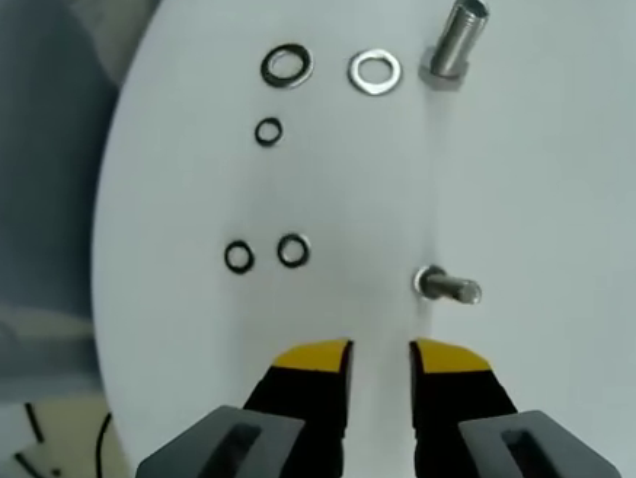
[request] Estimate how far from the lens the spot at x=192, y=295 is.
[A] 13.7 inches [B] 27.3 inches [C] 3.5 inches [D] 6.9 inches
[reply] D
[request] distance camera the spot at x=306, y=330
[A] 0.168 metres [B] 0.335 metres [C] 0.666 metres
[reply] A
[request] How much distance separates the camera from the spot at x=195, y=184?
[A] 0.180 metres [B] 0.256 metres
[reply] A
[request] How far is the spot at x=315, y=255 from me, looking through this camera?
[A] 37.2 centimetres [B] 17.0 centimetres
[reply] B
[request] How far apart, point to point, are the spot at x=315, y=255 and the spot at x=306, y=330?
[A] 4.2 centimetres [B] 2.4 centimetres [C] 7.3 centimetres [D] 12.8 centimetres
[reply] A
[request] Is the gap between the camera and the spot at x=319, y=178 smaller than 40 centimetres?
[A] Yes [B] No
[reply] A
